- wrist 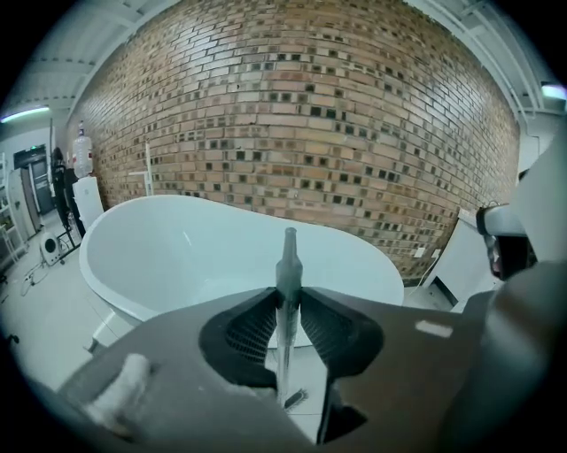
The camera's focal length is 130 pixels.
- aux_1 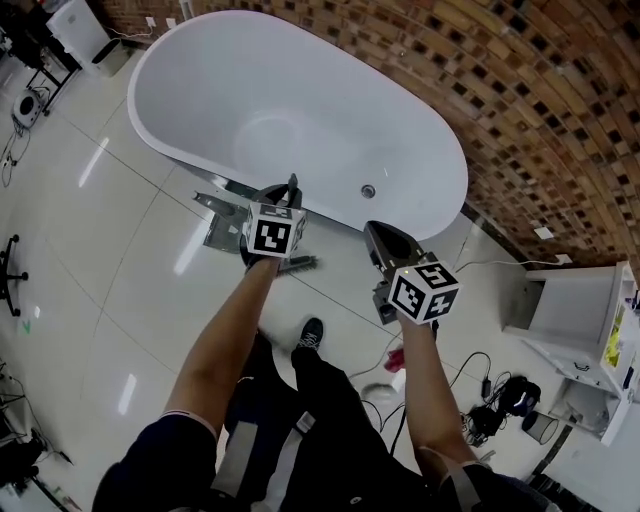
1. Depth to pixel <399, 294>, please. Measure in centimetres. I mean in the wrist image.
34.7 cm.
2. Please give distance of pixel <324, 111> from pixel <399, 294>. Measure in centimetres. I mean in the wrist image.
81.8 cm.
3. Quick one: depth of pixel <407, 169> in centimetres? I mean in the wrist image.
57.6 cm.
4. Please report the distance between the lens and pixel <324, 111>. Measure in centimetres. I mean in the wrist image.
51.6 cm.
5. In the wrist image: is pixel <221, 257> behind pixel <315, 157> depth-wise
Yes.
